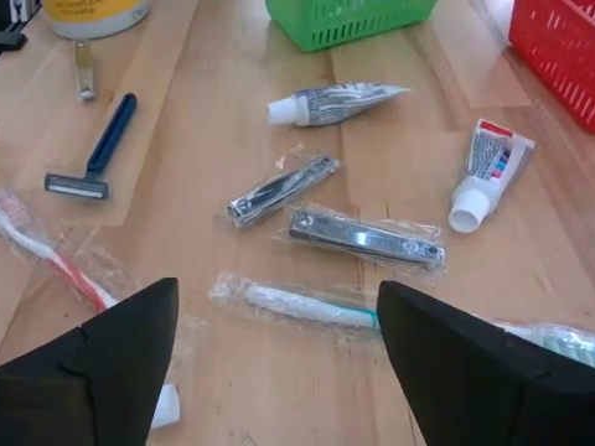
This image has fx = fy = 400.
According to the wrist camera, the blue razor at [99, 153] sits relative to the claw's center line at 0.4 cm up.
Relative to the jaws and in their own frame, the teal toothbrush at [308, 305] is 1.8 cm right, 4.8 cm down and 7.1 cm forward.
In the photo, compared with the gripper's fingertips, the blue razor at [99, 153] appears higher.
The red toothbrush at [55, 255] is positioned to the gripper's left.
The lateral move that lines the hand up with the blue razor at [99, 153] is 11.6 cm left.
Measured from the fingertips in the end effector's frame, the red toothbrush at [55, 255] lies 12.2 cm left, 4.1 cm down and 11.3 cm forward.
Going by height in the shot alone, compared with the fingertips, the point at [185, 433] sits lower.
